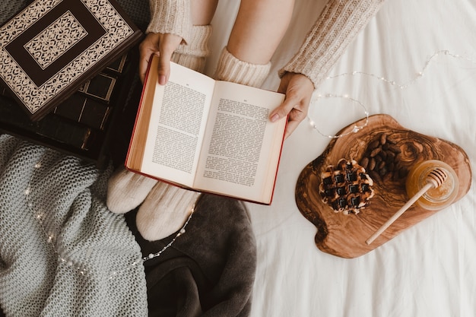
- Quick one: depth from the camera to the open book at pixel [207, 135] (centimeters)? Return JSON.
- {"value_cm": 102.4}
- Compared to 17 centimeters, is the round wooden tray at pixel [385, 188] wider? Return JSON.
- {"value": true}
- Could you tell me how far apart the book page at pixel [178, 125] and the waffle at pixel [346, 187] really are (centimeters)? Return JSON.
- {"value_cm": 34.9}
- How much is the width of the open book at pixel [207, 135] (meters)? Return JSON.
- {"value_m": 0.270}
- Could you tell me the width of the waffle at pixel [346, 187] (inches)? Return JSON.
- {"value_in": 4.2}
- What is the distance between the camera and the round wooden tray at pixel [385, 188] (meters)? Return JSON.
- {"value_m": 1.124}
